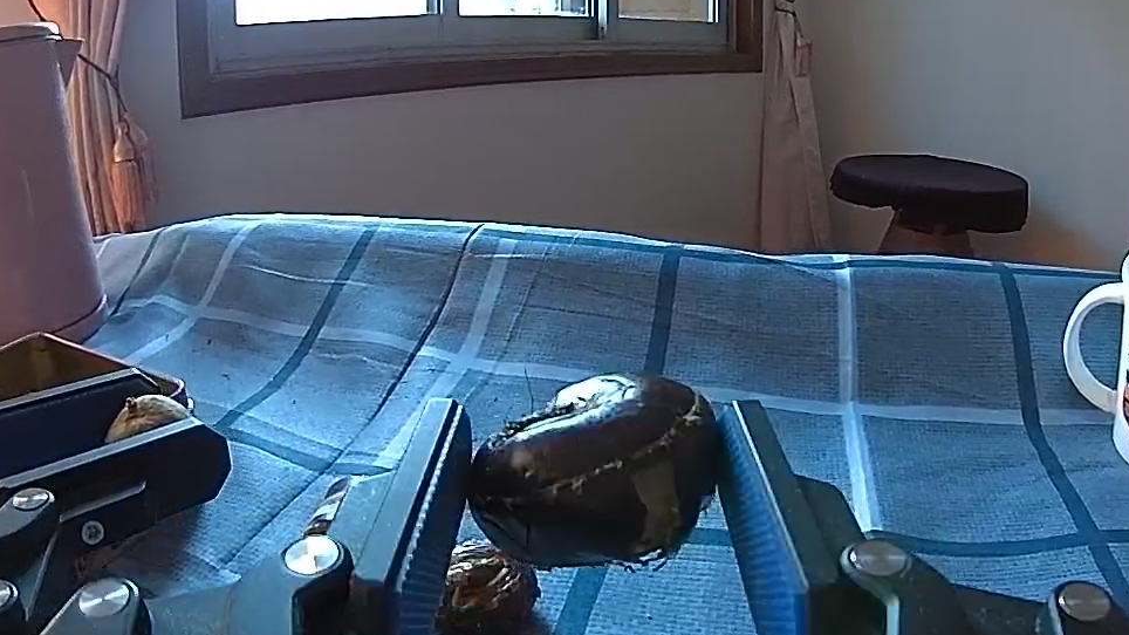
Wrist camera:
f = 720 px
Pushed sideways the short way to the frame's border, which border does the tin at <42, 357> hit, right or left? left
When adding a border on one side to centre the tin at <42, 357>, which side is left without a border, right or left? right
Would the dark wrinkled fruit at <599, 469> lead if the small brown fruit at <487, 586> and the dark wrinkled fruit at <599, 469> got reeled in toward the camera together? yes
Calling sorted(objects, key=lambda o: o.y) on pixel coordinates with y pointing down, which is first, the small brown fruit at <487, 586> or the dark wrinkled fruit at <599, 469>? the dark wrinkled fruit
